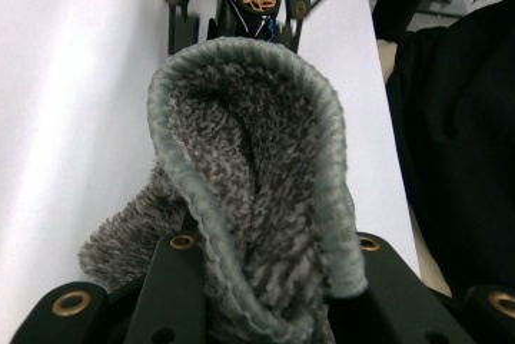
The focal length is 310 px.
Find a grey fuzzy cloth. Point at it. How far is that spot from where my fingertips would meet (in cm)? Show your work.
Where the fingertips would meet: pixel (254, 192), depth: about 11.4 cm
Grey fuzzy cloth: pixel (245, 115), depth: about 9.7 cm
Ahead = object depth - fingertip depth = 9.7 - 11.4 = -1.7 cm
Right of the fingertips: about -0.4 cm
Down from the fingertips: about -2.5 cm
Distance = sqrt(ahead^2 + right^2 + down^2) = sqrt((-1.7)^2 + (-0.4)^2 + (-2.5)^2) = 3.0 cm
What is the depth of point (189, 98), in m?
0.094
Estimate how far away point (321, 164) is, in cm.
7.2
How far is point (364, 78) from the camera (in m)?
0.221
